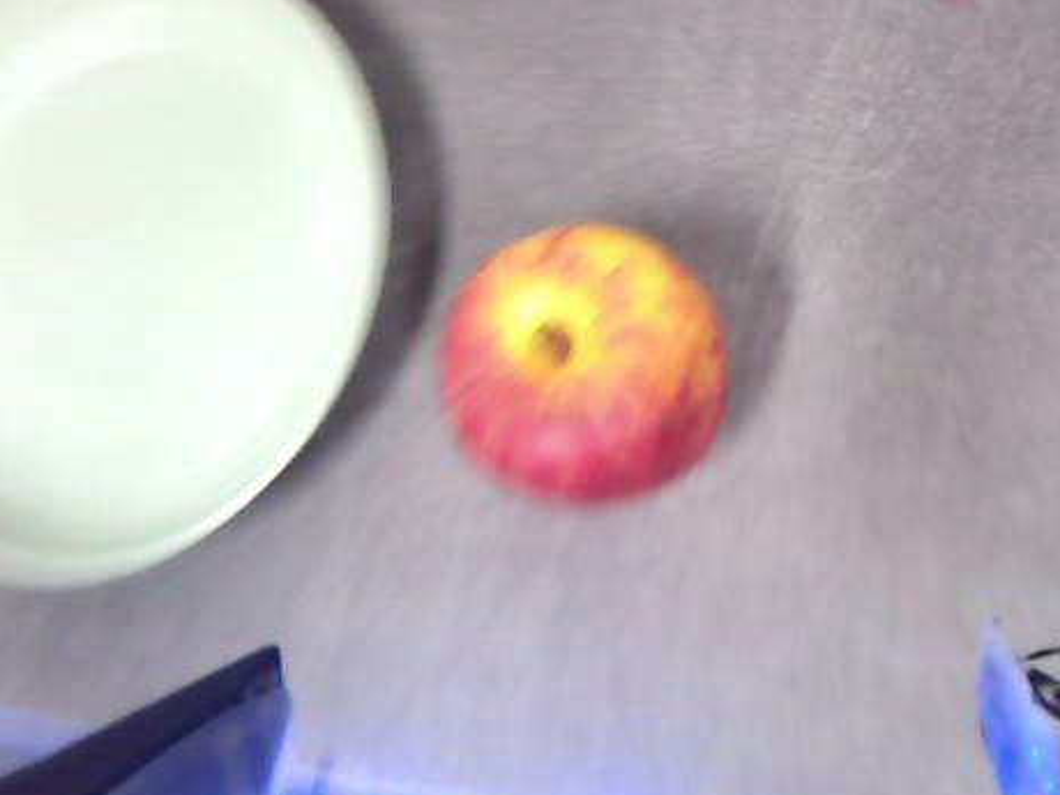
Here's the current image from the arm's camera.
### Let's figure out how wide the apple is.
7.2 centimetres.

### Say how far the apple located at (584, 358) is from the green plate located at (109, 250).
20.0 centimetres.

### How far from the camera would you say the apple is?
25.1 centimetres.

